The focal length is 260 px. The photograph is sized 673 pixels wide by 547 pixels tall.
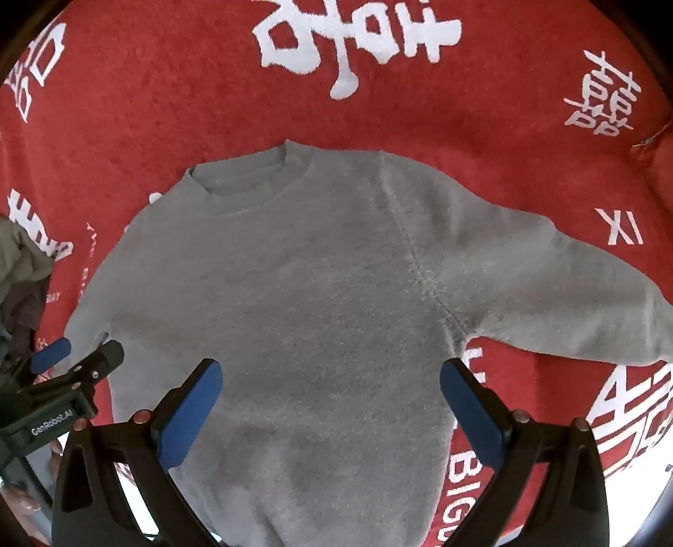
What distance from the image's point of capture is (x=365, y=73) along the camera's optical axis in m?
0.195

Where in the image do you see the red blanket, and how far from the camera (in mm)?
(168, 104), 201 mm

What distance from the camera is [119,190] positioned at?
1.005ft

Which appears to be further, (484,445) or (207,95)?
(207,95)

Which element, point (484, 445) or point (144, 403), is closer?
point (484, 445)

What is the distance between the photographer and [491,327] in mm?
196

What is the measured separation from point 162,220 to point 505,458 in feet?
1.307

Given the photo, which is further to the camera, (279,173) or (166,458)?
(279,173)

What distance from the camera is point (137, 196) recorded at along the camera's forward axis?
326 millimetres

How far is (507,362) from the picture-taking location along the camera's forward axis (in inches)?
7.79

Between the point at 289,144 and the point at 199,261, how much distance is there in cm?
16.6

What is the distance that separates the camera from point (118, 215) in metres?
0.348

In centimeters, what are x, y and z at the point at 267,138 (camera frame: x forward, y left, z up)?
(27.7, 7.9, 18.2)

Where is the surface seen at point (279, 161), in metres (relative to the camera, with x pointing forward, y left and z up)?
(0.277, 0.061, 0.147)

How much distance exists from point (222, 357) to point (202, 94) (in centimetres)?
27.8

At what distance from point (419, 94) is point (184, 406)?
322 mm

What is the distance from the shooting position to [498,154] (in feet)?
0.879

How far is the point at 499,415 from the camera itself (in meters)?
0.062
